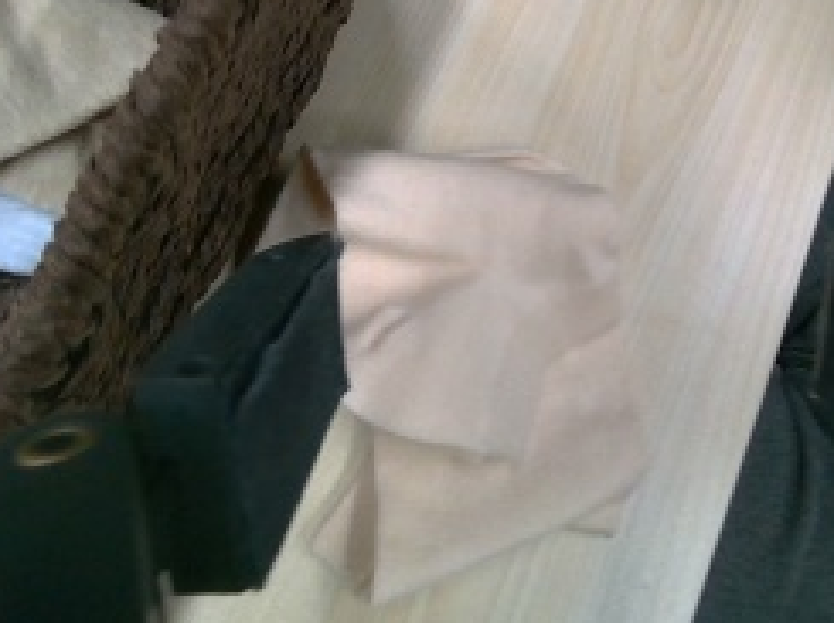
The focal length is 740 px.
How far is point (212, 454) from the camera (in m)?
0.068
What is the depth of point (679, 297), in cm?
24.4
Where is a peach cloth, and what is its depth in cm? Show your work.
Position in the image: (488, 362)
Opposite edges: (425, 159), (496, 554)
Size in pixels = sqrt((496 - 425)^2 + (554 - 159)^2) = 401 px
Actual size ≈ 11.7 cm
Distance from the camera = focal length * actual size / size in pixels = 740 * 11.7 / 401 = 21.6 cm
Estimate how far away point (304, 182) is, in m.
0.204
